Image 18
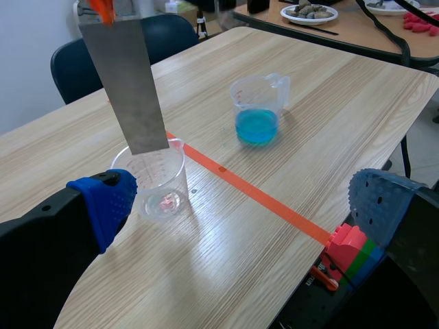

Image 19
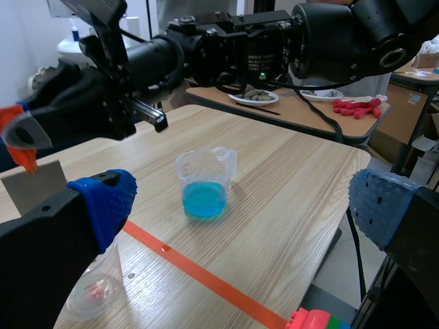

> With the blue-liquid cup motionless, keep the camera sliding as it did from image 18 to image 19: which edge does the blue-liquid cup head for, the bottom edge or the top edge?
the bottom edge
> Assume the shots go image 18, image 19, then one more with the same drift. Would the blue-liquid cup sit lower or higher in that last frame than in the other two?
lower
